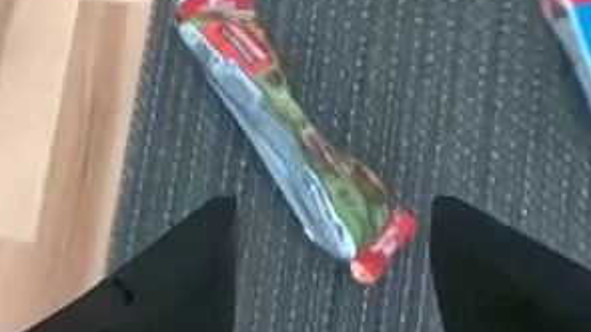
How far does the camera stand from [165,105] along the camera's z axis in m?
0.282

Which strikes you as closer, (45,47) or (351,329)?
(351,329)

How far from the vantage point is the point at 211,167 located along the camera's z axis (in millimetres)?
278

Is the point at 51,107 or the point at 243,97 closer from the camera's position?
the point at 243,97

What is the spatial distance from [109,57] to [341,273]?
13.8 cm

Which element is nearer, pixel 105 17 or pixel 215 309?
pixel 215 309

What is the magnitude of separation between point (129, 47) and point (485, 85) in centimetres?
15.5

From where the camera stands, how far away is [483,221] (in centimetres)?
9.8

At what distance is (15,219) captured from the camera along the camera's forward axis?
0.929 feet

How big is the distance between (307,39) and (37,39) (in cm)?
12.4

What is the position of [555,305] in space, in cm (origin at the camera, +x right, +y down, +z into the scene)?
(2.8, 1.5, 7.2)

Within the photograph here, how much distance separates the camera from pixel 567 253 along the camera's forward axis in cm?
26.3

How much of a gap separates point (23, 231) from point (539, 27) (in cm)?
23.7

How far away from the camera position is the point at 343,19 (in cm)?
27.9

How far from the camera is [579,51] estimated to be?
0.254 meters

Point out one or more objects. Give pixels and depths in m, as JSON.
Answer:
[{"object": "multicoloured bar", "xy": [291, 155], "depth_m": 0.250}]

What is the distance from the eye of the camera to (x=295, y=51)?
27.9 cm

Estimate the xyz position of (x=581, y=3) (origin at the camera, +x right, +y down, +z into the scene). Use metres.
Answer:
(0.113, -0.065, 0.256)
